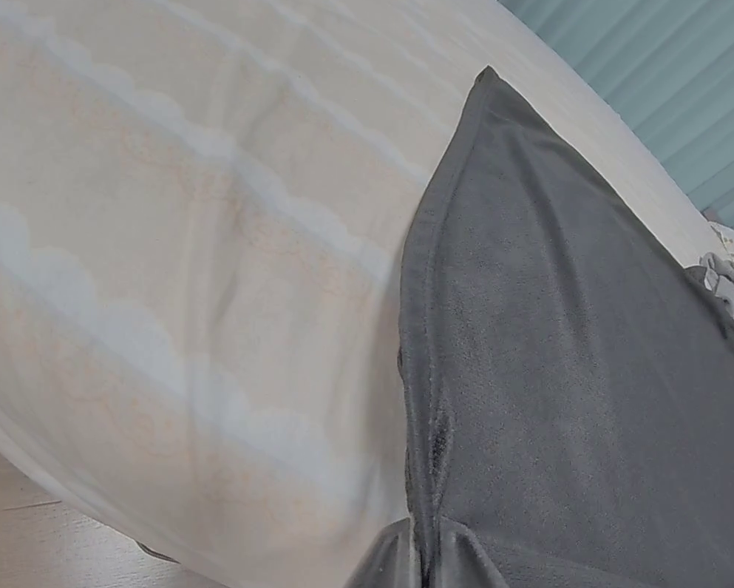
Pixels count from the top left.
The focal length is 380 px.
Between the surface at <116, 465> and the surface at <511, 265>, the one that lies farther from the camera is the surface at <511, 265>.
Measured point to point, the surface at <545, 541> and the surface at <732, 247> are 162cm apart.
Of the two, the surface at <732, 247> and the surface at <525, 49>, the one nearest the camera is the surface at <525, 49>.
